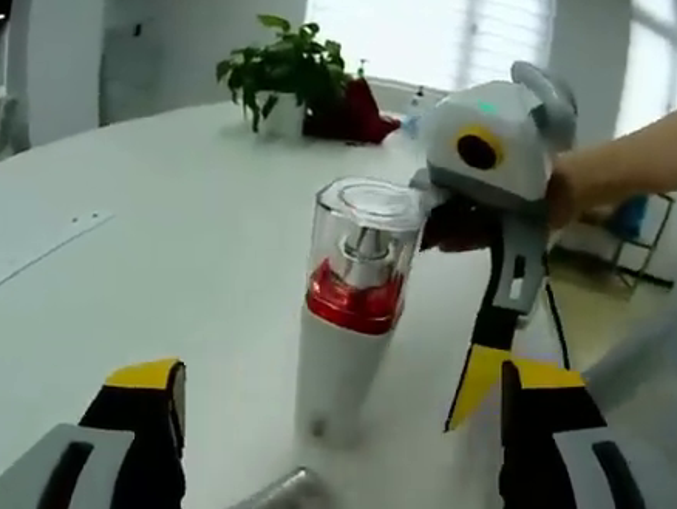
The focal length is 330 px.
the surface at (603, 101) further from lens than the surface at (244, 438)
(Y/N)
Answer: Y
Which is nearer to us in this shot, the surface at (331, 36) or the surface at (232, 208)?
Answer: surface at (232, 208)
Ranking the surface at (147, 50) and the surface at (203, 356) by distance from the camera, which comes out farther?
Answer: surface at (147, 50)
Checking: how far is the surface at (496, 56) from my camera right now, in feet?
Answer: 5.9
